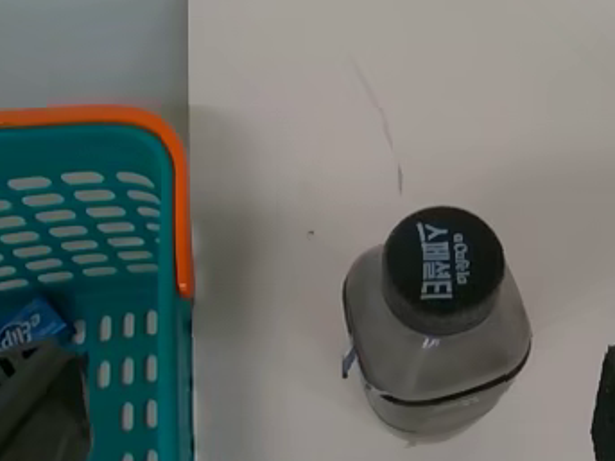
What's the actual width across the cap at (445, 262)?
3.7 cm.
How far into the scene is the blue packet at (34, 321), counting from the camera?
51.6 cm.
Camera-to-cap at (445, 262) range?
21.5 cm.
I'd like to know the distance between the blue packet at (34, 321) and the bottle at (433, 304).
41.2 cm.
